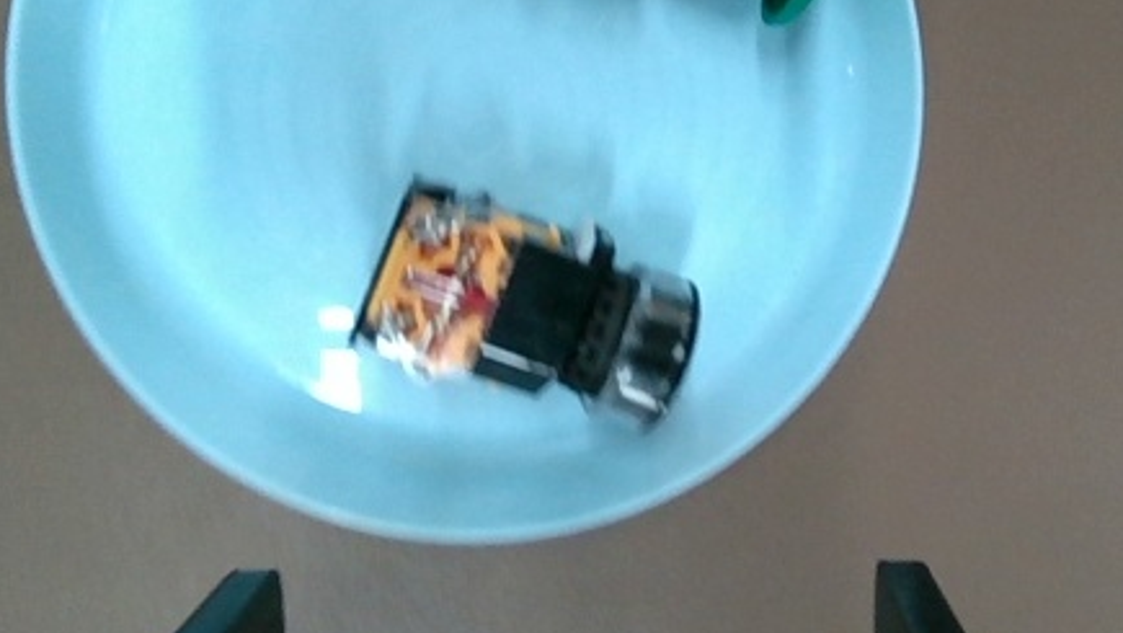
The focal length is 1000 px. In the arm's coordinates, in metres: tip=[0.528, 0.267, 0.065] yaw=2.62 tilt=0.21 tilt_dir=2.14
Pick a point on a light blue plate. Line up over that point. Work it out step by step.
Light blue plate: pixel (264, 34)
Where the gripper would land: (546, 418)
Error right in the picture: about -0.056 m
Error up in the picture: about 0.090 m
Picture right, in the arm's axes = (cos(yaw), sin(yaw)) = (cos(2.62), sin(2.62)) = (-0.867, 0.498)
Picture up, in the arm's axes = (-sin(yaw), cos(yaw)) = (-0.498, -0.867)
Move = error right * picture right + error up * picture up = -0.056 * (-0.867, 0.498) + 0.090 * (-0.498, -0.867) = (0.004, -0.106) m
Target = tip + move = (0.528, 0.267) + (0.004, -0.106) = (0.532, 0.161) m
Distance to move = sqrt(0.004^2 + (-0.106)^2) = 0.106 m
Lined up before moving (within 0.02 m)? 0.106 >= 0.02, so no
